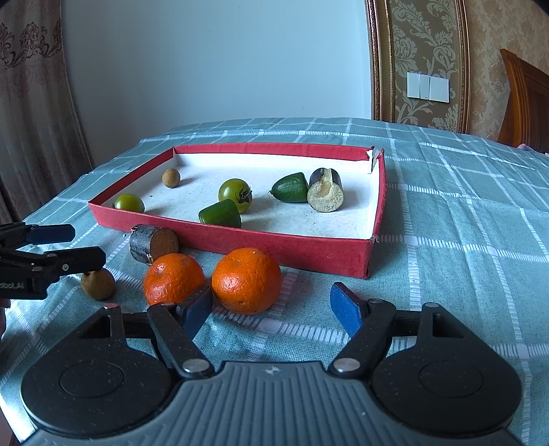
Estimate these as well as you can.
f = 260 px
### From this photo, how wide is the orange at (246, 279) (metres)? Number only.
0.041

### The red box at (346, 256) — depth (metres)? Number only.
0.165

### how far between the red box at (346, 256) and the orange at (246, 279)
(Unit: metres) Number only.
0.068

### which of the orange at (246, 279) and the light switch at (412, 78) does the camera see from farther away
light switch

